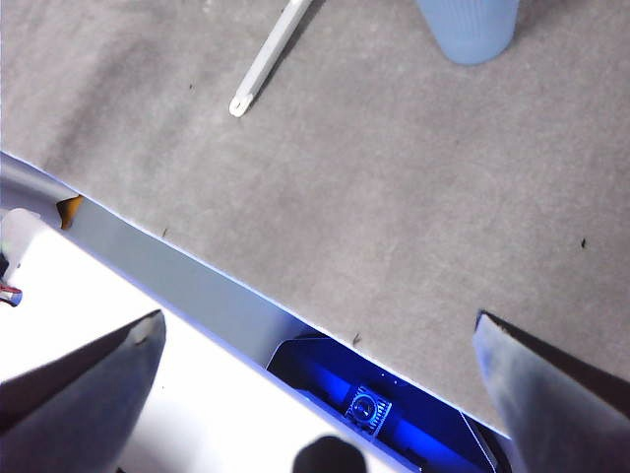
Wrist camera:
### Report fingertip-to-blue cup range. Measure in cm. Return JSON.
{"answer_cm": 24.8}

